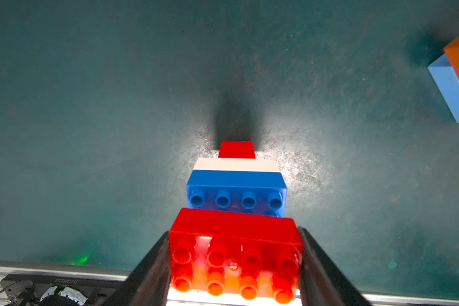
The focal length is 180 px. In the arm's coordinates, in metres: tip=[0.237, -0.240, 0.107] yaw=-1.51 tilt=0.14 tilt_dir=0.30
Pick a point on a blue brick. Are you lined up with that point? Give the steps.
Blue brick: pixel (236, 193)
Where the gripper would land: (232, 244)
Gap right in the picture ≈ 0.002 m
Gap up in the picture ≈ 0.018 m
Picture right, in the arm's axes = (cos(yaw), sin(yaw)) = (cos(-1.51), sin(-1.51)) = (0.061, -0.998)
Picture up, in the arm's axes = (-sin(yaw), cos(yaw)) = (0.998, 0.061)
Move = gap right × picture right + gap up × picture up = 0.002 × (0.061, -0.998) + 0.018 × (0.998, 0.061) = (0.018, -0.001) m
New position = tip + move = (0.237, -0.240) + (0.018, -0.001) = (0.255, -0.241) m
Length of the move = √(0.018² + (-0.001)²) = 0.018 m
Lined up (within 0.02 m)? 0.018 < 0.02, so yes
